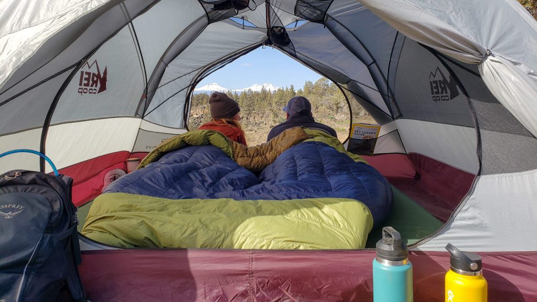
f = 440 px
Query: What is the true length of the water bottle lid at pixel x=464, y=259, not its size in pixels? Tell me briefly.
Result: Around 0.096 metres long.
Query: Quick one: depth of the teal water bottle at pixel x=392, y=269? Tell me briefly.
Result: Estimated at 1.028 metres.
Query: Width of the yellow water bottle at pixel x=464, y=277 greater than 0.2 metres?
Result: Nope
